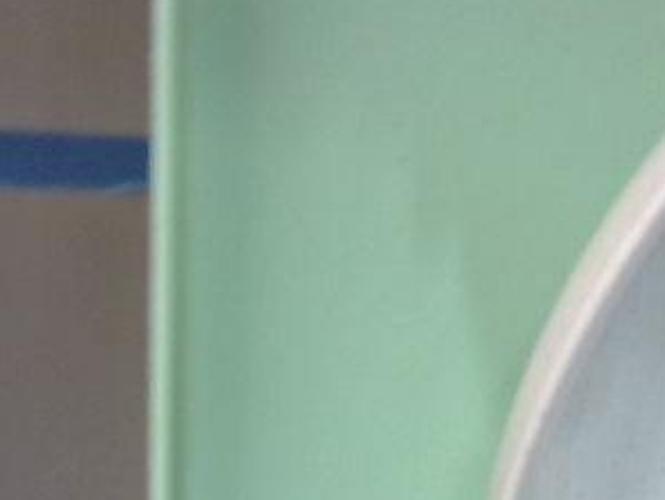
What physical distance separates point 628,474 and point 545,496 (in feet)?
0.062

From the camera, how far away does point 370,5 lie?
0.661ft

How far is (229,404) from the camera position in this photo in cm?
20.9

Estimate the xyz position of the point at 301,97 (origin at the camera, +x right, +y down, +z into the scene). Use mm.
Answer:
(-6, -28, 201)

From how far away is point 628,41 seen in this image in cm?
21.8

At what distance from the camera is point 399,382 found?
21.9 centimetres

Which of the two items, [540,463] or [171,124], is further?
[171,124]

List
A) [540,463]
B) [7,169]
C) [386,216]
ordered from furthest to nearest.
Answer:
[386,216], [7,169], [540,463]

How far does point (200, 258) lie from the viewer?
202mm

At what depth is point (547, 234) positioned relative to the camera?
222 mm

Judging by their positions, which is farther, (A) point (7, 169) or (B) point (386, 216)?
(B) point (386, 216)

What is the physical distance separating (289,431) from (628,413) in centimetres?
7.6

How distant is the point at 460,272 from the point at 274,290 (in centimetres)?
3.9

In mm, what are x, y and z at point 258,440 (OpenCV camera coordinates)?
(-15, 39, 212)

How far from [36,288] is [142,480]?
4.4 cm

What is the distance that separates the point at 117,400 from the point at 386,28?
0.287ft

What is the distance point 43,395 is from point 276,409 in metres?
0.045

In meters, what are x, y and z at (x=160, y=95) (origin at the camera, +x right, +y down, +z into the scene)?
(-0.031, -0.027, 0.193)

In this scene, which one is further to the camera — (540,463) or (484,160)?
(484,160)

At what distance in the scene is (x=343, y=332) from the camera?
213 millimetres

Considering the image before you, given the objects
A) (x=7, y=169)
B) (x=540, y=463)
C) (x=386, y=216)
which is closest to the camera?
(x=540, y=463)

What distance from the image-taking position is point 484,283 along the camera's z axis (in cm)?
22.0

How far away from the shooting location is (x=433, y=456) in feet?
0.737
